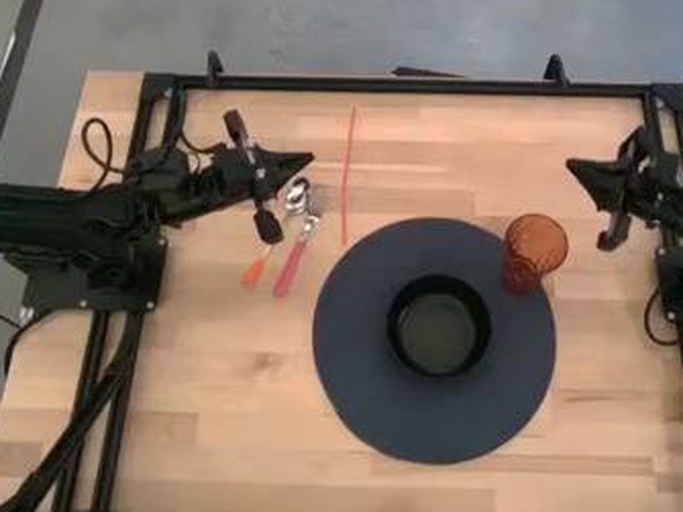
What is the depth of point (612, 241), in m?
0.828
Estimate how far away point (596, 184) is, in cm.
87.8
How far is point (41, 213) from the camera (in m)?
0.772
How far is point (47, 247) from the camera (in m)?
0.854
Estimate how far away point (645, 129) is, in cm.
89.6
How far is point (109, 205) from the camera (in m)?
0.825
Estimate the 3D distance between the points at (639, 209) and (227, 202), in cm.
54.7
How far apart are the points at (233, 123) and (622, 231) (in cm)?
52.2
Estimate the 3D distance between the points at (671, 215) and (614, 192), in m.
0.085
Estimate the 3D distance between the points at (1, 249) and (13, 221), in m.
0.084
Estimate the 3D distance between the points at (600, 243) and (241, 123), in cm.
49.7
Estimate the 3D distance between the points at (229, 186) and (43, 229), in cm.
27.5
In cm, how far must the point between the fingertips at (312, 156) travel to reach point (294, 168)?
3.2
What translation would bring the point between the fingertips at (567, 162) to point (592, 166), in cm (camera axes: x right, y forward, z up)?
3.1, -0.9, -0.6
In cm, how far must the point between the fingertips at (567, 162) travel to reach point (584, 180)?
3.3
